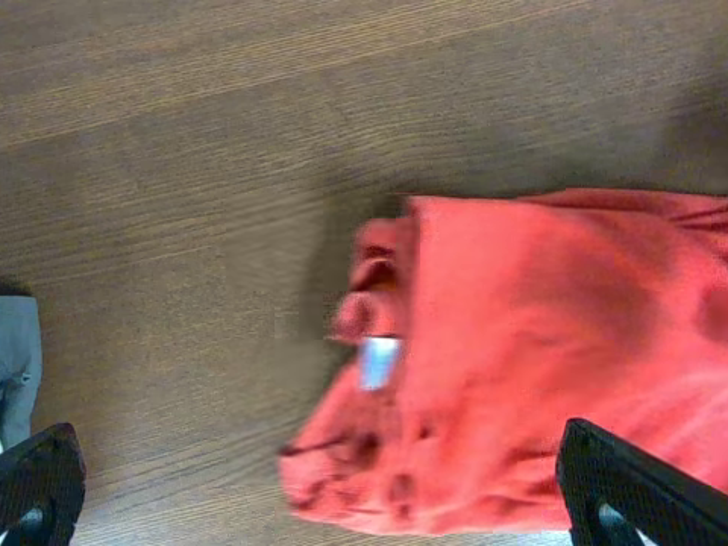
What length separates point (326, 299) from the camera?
0.35 metres

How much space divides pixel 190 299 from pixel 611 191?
1.029ft

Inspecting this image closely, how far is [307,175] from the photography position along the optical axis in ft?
1.16

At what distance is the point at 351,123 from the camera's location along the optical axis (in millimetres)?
357

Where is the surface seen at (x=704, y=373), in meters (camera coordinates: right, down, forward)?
(0.235, 0.070, 0.358)

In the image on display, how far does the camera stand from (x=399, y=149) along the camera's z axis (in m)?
0.36

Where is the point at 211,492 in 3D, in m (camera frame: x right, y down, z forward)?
(-0.109, 0.157, 0.344)

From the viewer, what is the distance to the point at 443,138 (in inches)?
14.33

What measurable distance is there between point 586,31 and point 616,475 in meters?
0.38

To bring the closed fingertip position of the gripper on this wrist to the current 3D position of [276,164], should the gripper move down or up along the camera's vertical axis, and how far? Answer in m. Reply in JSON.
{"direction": "up", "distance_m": 0.112}

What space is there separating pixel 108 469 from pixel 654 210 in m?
0.43

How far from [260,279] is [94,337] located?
12.5 cm

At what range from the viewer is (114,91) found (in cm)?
34.0

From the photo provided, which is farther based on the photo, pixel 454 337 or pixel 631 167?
pixel 631 167

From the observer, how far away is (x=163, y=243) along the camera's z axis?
13.48 inches

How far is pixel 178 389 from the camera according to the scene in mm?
342

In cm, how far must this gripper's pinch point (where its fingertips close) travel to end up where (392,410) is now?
24.7

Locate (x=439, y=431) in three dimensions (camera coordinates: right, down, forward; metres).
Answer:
(0.050, 0.108, 0.340)

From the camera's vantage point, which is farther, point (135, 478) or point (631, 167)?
point (631, 167)

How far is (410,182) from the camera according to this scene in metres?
0.36

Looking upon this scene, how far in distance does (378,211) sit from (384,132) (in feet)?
0.19

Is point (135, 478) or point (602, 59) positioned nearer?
point (135, 478)

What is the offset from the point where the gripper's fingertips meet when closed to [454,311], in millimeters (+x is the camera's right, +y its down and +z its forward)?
(69, -8, 244)

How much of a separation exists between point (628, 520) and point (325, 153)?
31.0cm

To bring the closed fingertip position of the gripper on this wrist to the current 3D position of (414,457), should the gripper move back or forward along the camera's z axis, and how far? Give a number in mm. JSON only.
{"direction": "forward", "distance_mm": 238}
